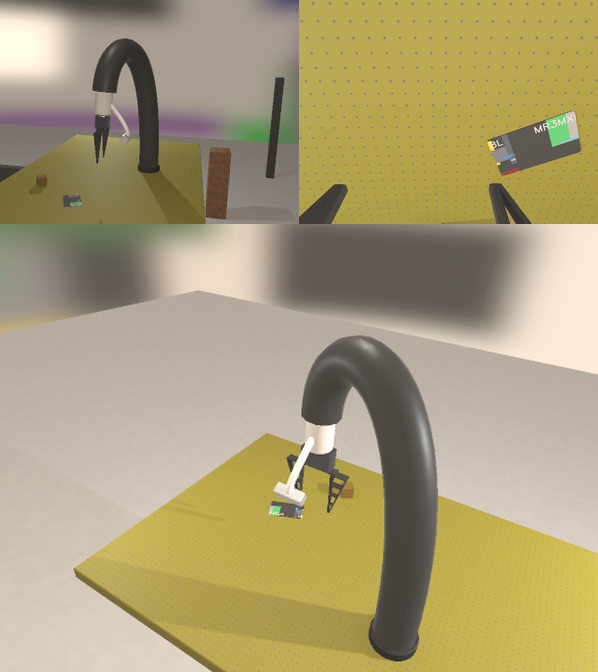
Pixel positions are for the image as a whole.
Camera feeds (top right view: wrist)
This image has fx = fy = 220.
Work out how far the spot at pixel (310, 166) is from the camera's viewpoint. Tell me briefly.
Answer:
Roughly 23.1 cm from the viewpoint.
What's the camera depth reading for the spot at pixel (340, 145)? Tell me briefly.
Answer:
Maybe 21.8 cm.
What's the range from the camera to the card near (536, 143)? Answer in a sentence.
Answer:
It's 22.1 cm away.
